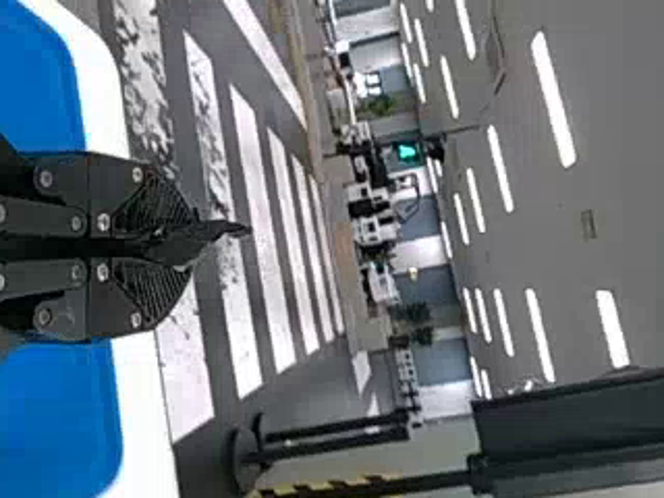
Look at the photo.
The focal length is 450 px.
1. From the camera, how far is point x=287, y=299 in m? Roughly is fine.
3.8m
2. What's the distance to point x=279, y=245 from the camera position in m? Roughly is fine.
3.9m
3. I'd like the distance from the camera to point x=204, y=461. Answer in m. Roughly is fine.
1.9m
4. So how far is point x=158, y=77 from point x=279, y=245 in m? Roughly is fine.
1.8m
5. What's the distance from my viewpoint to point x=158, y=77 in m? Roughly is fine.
2.4m
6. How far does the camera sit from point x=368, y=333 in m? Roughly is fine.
6.6m
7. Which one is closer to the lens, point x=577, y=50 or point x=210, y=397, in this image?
Point x=210, y=397
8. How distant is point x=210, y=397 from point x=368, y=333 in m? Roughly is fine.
4.6m
